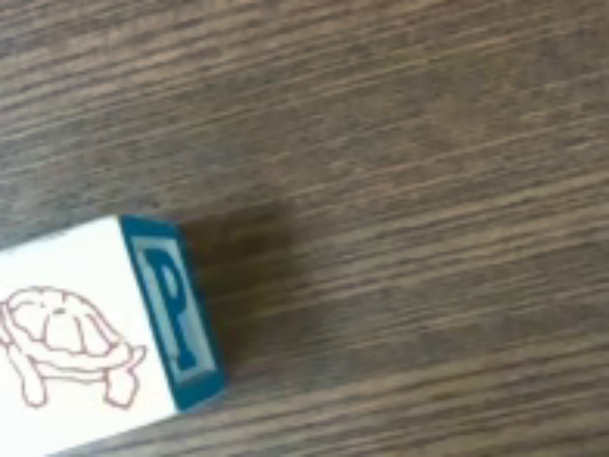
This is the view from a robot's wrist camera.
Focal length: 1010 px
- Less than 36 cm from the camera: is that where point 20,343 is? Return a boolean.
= True
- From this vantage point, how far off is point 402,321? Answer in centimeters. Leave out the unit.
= 16.7
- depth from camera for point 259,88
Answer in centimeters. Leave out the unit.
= 17.2
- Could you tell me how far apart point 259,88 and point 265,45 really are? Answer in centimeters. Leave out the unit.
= 0.7
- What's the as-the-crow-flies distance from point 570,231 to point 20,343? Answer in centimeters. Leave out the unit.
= 8.7
